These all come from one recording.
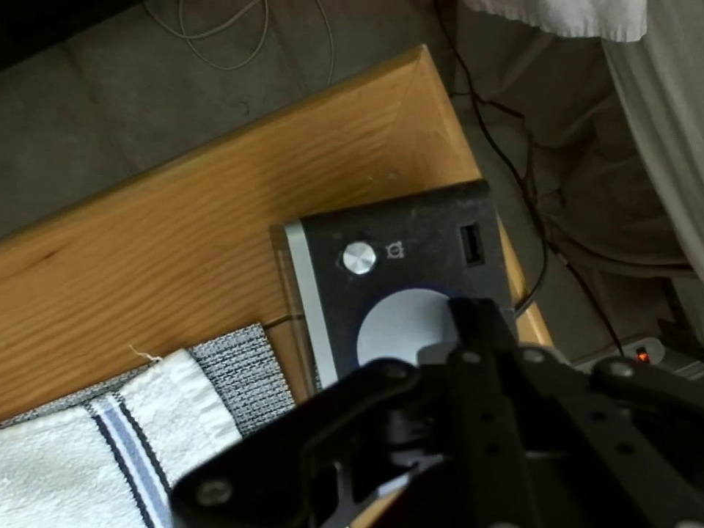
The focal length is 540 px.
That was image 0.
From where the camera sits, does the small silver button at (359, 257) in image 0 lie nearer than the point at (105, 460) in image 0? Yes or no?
yes
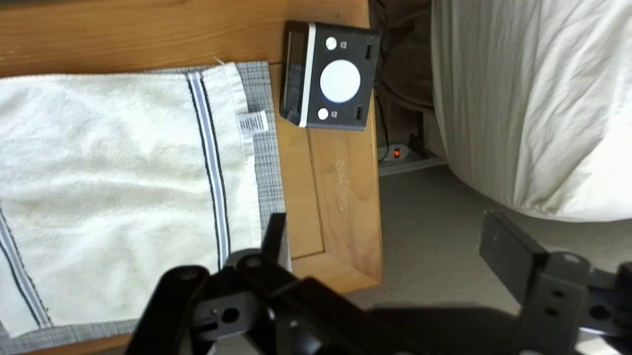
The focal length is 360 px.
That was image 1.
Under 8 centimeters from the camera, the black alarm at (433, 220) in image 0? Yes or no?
no
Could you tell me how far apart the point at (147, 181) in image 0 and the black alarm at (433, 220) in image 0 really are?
13.3 centimeters
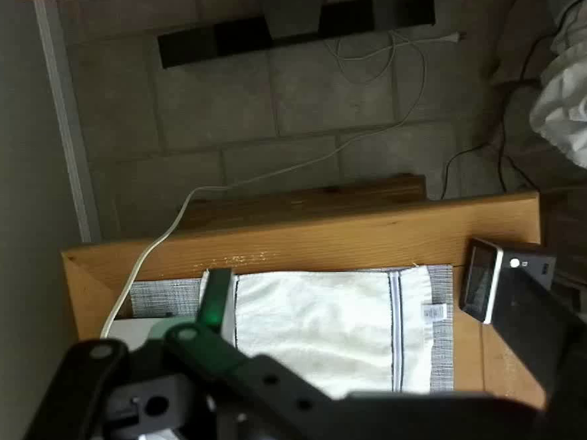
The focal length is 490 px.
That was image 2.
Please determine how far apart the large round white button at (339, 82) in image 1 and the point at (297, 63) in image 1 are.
4.5 centimeters
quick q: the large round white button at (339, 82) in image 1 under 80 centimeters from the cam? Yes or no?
yes
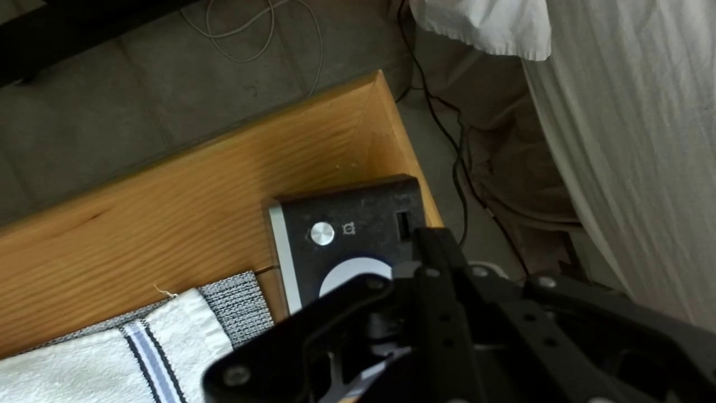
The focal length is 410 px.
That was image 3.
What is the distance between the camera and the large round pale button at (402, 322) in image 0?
17.1 centimeters
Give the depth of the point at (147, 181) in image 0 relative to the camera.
23.5 centimeters
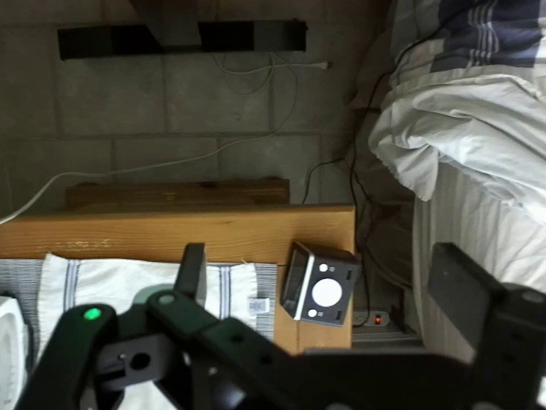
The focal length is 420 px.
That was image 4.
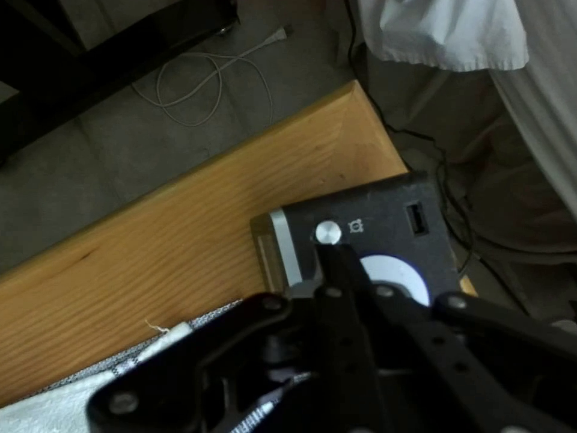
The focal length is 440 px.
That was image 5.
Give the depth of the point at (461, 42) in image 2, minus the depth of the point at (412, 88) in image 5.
51.2 centimeters
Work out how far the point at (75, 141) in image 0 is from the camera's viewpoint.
88.6 centimeters
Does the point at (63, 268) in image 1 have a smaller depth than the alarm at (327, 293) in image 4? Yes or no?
yes
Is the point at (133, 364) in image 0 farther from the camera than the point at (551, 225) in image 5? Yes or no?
no
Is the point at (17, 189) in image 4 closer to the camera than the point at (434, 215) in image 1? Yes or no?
no
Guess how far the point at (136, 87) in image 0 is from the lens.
87.4 centimeters
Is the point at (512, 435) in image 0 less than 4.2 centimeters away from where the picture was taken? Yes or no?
no
